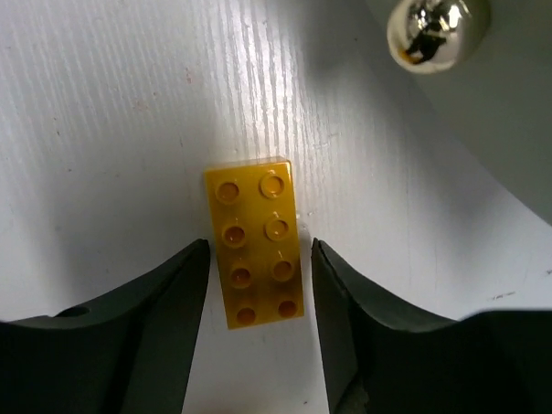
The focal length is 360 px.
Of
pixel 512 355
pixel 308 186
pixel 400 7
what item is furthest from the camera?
pixel 308 186

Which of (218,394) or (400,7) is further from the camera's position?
(218,394)

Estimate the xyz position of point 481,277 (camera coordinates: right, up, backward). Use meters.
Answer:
(0.102, -0.035, -0.176)

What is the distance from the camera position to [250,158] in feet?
0.472

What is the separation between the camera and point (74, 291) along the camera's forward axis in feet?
0.469

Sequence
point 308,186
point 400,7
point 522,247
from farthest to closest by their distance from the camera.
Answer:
point 522,247
point 308,186
point 400,7

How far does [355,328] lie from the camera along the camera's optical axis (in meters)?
0.071

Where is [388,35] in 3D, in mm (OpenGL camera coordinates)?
(27, 41, -86)

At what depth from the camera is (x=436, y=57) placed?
82 millimetres

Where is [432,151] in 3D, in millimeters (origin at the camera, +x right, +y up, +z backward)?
(69, 24, -157)

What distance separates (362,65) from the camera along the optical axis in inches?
5.64

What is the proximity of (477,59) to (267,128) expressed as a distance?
0.247 ft

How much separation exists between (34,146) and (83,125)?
1.9 cm

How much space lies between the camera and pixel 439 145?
15.7 cm

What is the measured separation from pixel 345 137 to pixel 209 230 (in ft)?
0.223

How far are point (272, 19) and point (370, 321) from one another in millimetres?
115

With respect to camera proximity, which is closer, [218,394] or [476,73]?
[476,73]

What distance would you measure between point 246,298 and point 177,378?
4.8cm

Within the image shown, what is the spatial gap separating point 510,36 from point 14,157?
0.158 metres

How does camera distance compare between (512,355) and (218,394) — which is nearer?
(512,355)

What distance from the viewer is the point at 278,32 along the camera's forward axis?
0.135 m

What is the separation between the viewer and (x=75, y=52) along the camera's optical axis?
125 millimetres

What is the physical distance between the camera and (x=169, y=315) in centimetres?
9.4
